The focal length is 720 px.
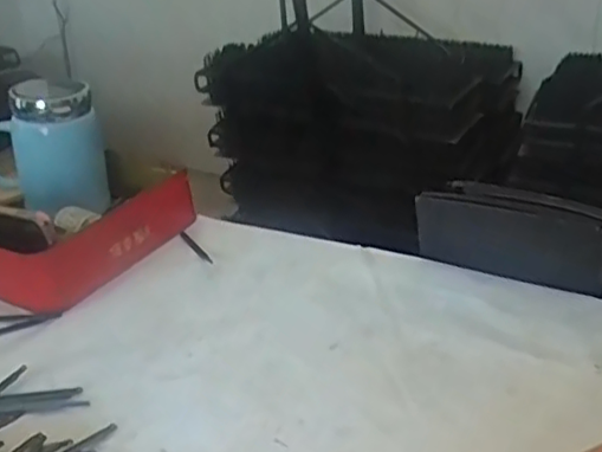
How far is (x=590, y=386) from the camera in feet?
1.565

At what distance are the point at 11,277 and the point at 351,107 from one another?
83.5cm

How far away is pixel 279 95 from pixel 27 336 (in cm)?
91.7

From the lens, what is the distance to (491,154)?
51.76 inches

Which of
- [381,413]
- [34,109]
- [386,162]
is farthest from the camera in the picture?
[386,162]

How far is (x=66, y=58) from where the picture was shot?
2.037 m

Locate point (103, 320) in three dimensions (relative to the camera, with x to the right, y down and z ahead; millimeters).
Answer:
(-158, 75, 582)

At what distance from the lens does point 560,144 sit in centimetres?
119.6

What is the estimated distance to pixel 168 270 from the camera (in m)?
0.638

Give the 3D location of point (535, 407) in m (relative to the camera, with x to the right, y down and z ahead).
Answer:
(0.154, 0.119, 0.470)

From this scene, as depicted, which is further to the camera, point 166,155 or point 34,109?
point 166,155

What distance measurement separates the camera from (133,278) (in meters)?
0.631

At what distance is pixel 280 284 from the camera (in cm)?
60.2

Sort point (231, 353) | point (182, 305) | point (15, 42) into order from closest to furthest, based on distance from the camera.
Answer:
point (231, 353), point (182, 305), point (15, 42)

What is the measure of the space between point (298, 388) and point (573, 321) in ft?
0.693

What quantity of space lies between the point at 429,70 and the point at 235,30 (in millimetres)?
562

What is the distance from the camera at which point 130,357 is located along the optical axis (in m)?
0.544

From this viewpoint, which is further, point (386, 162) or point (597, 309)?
point (386, 162)

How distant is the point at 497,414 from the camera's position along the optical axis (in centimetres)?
46.8

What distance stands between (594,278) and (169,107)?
1.588 m

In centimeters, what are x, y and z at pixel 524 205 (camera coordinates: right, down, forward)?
(17.3, -1.6, 55.5)

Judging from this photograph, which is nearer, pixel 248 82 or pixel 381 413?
pixel 381 413

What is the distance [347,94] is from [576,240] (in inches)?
33.66
